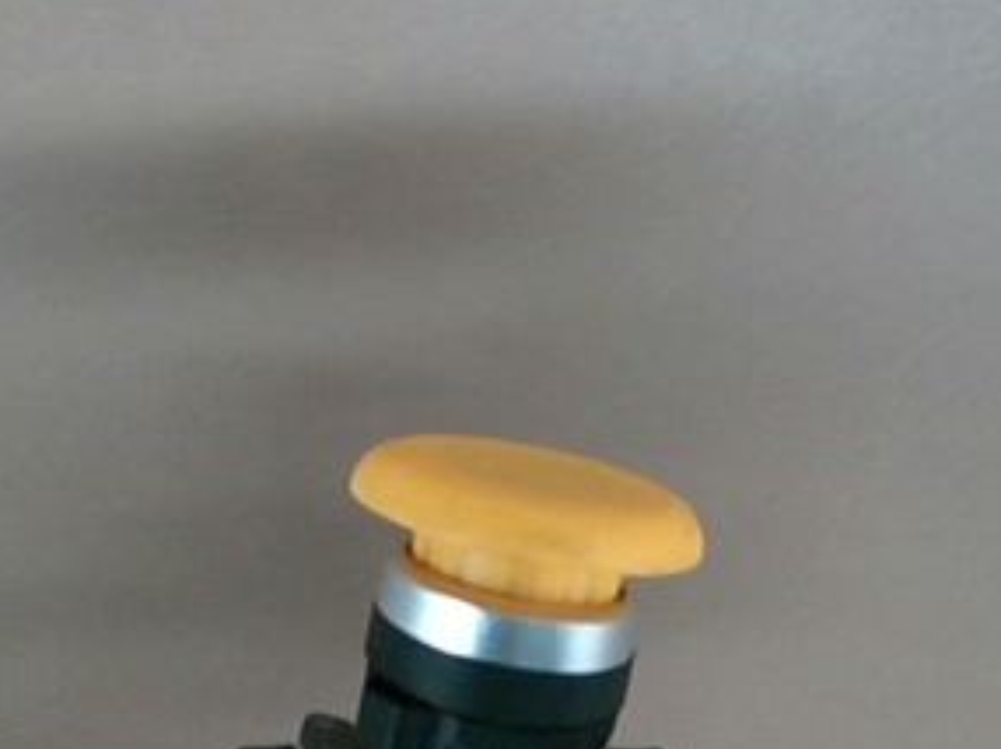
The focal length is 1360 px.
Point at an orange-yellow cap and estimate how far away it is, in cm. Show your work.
Location: (547, 530)
Opposite edges: (350, 482), (686, 566)
Span in pixels = √((686 - 350)² + (566 - 482)²) = 346 px
Physical span ≈ 3.8 cm
Distance = focal length × physical span / span in pixels = 1360 × 3.8 / 346 = 14.9 cm
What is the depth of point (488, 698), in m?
0.140
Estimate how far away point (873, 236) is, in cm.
28.2
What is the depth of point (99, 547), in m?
0.301
